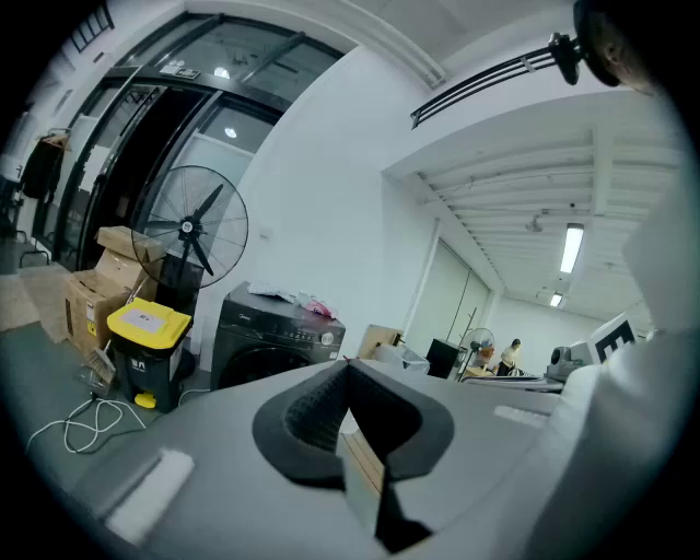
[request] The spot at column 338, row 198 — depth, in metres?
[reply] Estimated at 1.452m.
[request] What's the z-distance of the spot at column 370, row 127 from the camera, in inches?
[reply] The camera is 57.6in from the spot at column 370, row 127.
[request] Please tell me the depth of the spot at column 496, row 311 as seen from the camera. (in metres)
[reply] I'd estimate 3.847m.
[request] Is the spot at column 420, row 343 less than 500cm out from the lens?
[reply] yes
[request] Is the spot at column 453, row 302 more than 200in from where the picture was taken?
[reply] no
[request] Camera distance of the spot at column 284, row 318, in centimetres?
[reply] That's 65.8cm.
